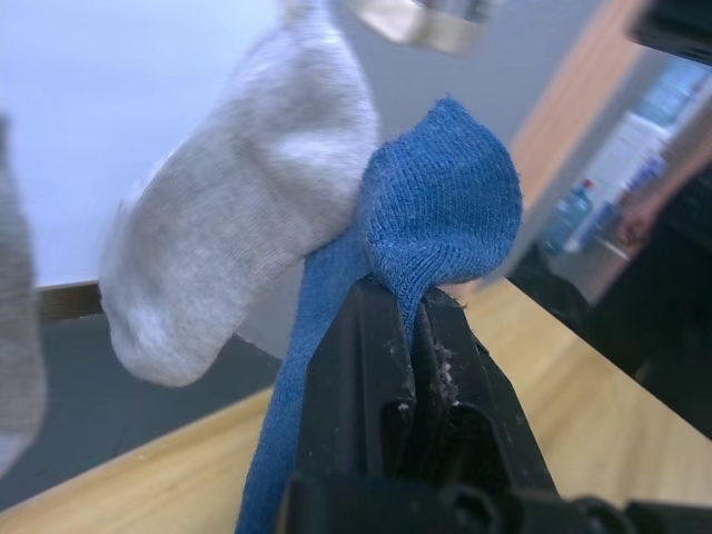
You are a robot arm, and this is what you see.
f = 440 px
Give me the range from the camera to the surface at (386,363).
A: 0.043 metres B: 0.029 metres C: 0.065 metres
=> C
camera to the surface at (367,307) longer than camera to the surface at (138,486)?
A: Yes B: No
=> B
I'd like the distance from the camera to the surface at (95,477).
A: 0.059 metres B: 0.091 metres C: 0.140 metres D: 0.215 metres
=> D
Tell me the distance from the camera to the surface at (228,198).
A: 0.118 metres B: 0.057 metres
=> A
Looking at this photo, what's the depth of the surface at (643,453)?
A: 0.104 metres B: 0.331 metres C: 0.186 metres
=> B
